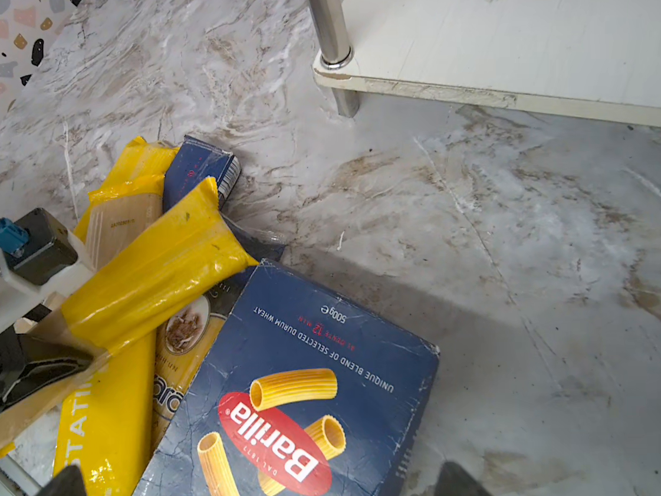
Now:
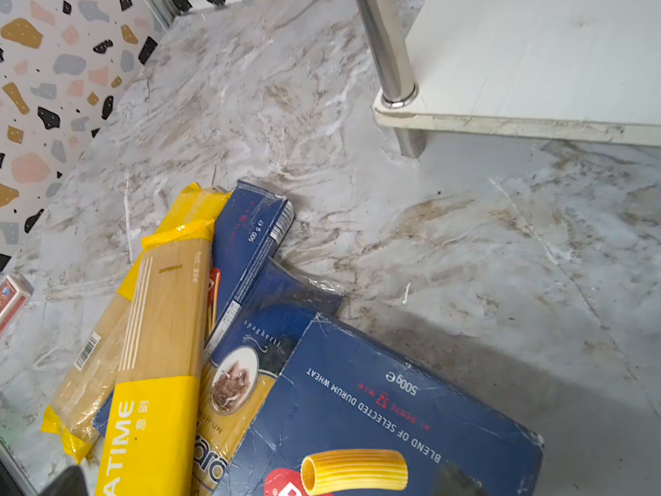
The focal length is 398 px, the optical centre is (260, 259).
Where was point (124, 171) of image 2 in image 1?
[62, 123]
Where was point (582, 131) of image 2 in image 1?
[485, 97]
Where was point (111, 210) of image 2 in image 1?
[51, 164]
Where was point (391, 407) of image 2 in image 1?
[325, 334]
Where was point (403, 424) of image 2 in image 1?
[334, 347]
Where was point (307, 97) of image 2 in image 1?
[251, 52]
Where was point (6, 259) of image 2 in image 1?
out of view
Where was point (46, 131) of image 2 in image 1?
out of view
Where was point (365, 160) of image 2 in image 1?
[306, 118]
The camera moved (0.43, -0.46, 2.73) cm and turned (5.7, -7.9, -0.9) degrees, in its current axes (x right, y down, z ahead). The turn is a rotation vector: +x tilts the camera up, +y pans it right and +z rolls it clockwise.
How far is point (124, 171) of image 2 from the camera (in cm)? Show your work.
Same point in image 1: (62, 123)
Lens distortion: small, but non-square pixels can throw off triangulation
Depth ≈ 62.0 cm
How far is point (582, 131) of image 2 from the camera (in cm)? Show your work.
Same point in image 1: (485, 97)
Lens distortion: small, but non-square pixels can throw off triangulation
Depth ≈ 26.1 cm
